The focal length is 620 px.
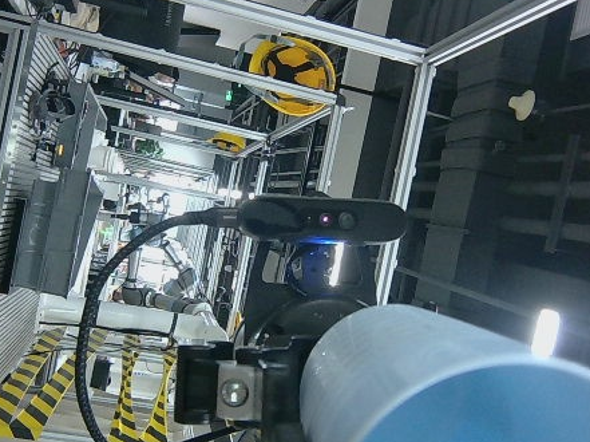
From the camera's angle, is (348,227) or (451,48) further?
(451,48)

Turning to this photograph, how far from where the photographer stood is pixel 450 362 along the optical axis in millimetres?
123

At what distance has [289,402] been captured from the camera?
177mm

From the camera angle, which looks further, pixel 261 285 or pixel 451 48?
pixel 451 48

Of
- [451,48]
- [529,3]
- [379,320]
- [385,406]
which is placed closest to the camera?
[385,406]

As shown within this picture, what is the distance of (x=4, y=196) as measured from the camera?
5.678 feet

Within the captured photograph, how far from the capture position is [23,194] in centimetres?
189.2

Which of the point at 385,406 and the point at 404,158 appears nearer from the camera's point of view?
the point at 385,406

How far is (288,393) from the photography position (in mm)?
180

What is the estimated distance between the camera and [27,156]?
6.167ft

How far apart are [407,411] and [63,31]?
5.942 feet

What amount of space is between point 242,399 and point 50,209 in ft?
6.163

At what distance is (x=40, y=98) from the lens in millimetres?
1853

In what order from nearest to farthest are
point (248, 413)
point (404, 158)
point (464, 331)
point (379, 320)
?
1. point (464, 331)
2. point (379, 320)
3. point (248, 413)
4. point (404, 158)

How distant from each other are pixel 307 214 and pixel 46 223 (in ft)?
5.827

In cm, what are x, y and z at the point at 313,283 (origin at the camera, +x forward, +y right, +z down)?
(31.9, 1.0, 3.2)

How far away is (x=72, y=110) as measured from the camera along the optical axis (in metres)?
2.132

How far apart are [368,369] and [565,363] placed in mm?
40

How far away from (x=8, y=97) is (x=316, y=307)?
164.0 centimetres

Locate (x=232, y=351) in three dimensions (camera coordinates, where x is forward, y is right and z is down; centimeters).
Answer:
(23.2, -2.4, 4.9)

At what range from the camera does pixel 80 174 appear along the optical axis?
1.938 metres

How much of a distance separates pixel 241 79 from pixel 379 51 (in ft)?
2.037

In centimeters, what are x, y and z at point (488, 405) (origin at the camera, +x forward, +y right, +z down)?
(18.2, 5.6, 5.3)
